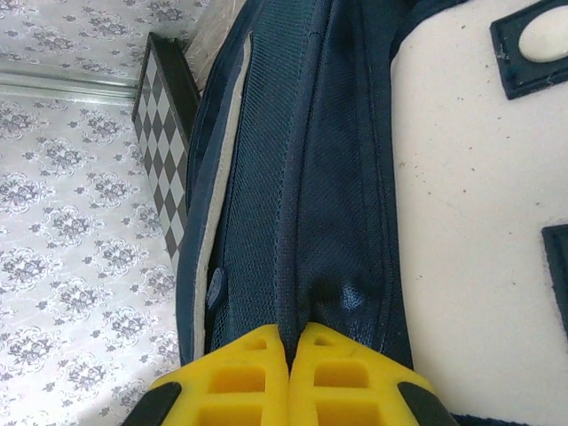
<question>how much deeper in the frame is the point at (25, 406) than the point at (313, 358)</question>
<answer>15.7 inches.</answer>
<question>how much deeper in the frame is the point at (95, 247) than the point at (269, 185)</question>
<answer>18.0 inches.</answer>
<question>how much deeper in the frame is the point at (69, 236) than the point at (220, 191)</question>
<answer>16.6 inches.</answer>
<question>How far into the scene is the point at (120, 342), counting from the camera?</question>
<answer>21.7 inches.</answer>
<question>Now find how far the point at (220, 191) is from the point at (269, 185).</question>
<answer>1.1 inches.</answer>
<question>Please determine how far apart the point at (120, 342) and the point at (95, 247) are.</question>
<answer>6.2 inches.</answer>
